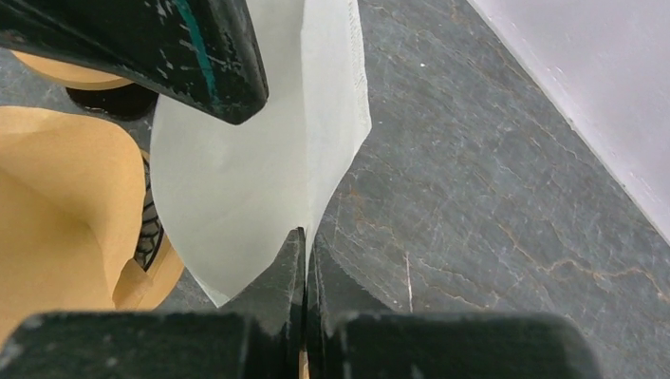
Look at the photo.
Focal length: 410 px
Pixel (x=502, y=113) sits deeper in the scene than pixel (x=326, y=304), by 41.8 centimeters.
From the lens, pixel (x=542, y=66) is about 53.6 centimeters away.
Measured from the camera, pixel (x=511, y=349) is 3.3 centimeters away.
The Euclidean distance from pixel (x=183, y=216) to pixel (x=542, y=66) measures 53.3 centimeters.
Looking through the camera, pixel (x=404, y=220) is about 42.2 centimeters away.
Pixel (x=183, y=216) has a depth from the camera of 13.9 centimeters.
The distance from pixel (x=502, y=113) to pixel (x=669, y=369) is 34.5 centimeters.
